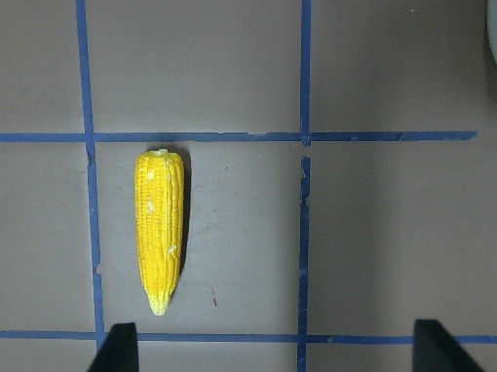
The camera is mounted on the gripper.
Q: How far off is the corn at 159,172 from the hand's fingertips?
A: 32.4 cm in a straight line.
